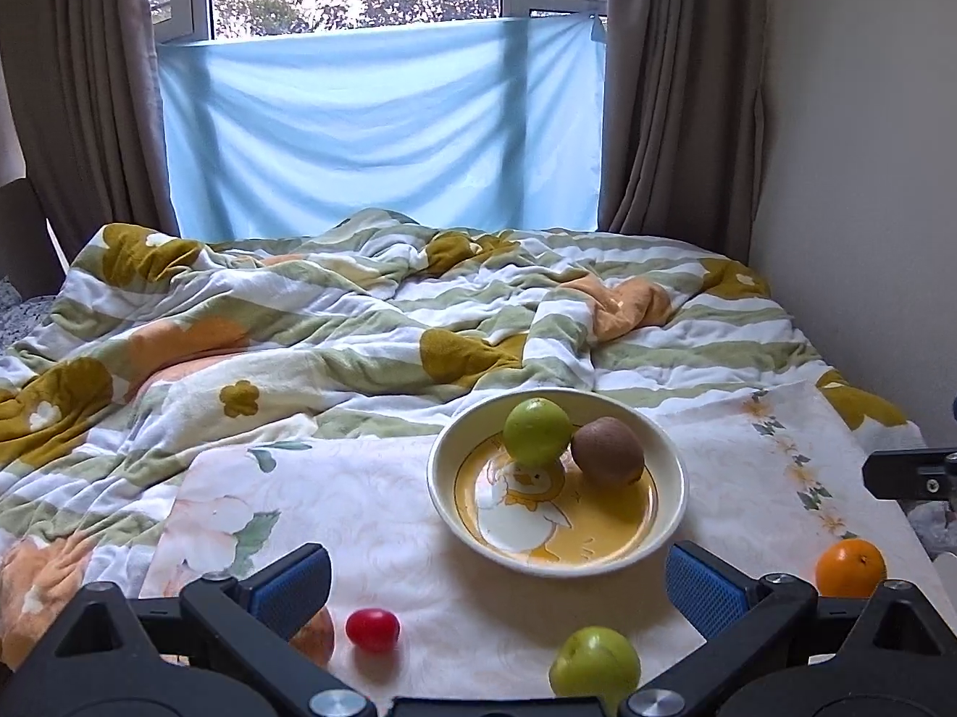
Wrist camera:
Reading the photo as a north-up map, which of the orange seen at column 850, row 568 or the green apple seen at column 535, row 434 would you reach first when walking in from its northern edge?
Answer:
the green apple
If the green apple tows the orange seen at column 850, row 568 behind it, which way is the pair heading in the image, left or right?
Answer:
left
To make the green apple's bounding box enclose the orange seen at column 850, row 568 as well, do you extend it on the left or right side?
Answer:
right
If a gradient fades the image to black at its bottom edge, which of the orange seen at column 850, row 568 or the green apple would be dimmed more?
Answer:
the orange
